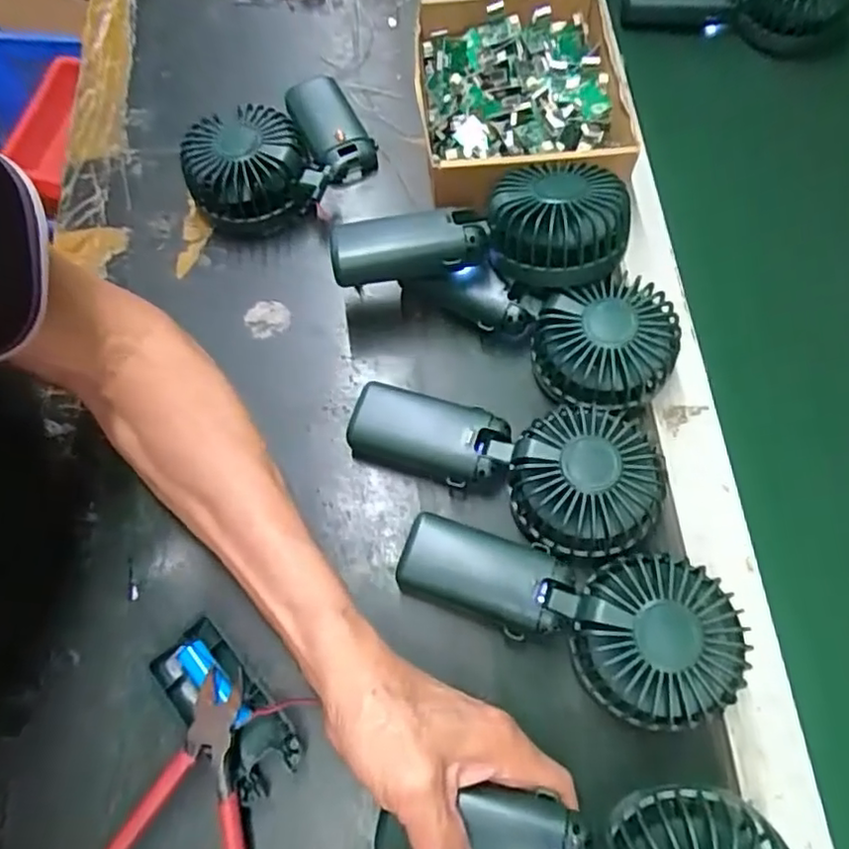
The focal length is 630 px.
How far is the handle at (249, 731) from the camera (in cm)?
33.7
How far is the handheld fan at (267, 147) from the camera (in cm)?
46.5
